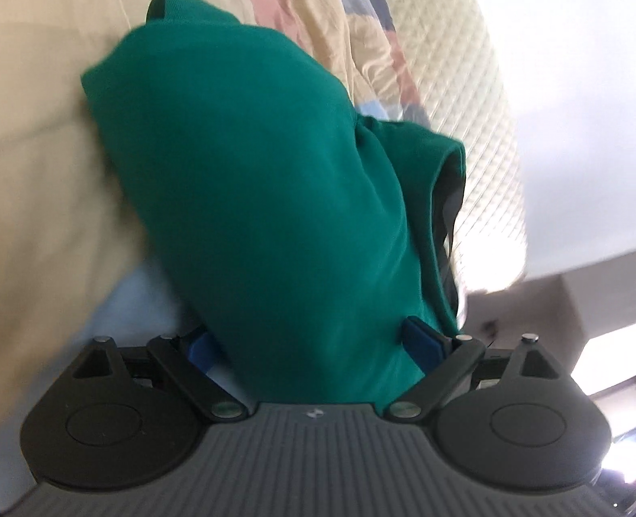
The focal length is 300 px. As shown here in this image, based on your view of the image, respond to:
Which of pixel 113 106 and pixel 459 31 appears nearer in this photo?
pixel 113 106

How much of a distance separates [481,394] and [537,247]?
66.06 inches

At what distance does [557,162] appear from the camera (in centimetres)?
103.9

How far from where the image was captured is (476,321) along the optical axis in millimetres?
1622

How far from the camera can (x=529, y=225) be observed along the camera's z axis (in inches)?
49.54

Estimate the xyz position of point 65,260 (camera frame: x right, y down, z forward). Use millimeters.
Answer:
(-87, 1, 78)

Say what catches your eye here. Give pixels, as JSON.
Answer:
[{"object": "green hoodie", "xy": [257, 178]}]

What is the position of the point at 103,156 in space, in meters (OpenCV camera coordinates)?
(-0.088, -0.042, 0.098)

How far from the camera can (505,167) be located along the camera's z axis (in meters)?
1.035

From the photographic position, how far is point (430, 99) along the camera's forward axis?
953mm

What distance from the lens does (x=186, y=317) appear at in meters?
0.124

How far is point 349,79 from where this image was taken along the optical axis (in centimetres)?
50.3

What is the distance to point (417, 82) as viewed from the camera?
923mm

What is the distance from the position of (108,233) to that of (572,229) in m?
1.813

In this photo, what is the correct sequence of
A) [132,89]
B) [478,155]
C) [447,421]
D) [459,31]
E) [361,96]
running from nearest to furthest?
[447,421] < [132,89] < [361,96] < [459,31] < [478,155]

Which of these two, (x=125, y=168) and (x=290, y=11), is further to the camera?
(x=290, y=11)

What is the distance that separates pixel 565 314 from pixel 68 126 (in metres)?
1.931

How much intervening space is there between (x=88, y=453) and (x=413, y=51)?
118.3cm
